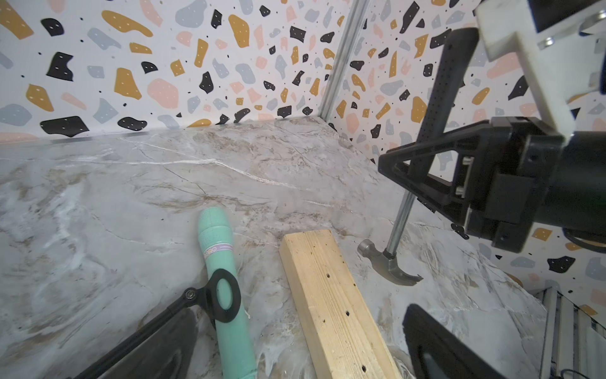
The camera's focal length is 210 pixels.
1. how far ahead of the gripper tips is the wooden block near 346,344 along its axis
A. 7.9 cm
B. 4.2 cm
A. 7.9 cm
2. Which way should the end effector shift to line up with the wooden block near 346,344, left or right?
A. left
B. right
B. right
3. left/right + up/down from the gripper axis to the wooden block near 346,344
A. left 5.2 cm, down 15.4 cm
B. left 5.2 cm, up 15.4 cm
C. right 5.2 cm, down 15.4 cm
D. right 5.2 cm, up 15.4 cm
C. right 5.2 cm, down 15.4 cm
